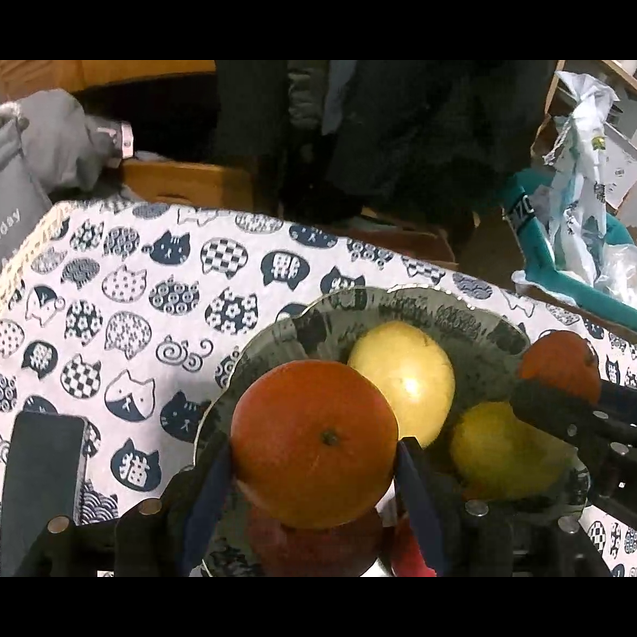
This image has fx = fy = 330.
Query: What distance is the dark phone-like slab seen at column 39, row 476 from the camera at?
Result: 15.1 centimetres
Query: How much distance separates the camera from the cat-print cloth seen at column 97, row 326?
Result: 22.8 centimetres
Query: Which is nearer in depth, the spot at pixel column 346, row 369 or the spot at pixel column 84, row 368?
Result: the spot at pixel column 346, row 369
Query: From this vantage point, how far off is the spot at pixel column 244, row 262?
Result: 26.6 centimetres
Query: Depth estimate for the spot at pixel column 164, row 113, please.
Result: 61.4 centimetres
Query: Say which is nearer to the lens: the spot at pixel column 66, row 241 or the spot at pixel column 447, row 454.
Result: the spot at pixel column 447, row 454
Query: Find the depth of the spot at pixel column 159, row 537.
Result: 6.0 centimetres
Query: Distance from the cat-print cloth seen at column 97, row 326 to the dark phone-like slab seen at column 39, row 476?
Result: 13.0 centimetres
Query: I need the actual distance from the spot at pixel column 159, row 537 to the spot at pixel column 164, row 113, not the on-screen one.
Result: 83.8 centimetres
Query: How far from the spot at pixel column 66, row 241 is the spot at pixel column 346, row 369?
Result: 31.6 centimetres
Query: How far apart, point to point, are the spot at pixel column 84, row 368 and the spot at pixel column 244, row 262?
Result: 15.6 centimetres
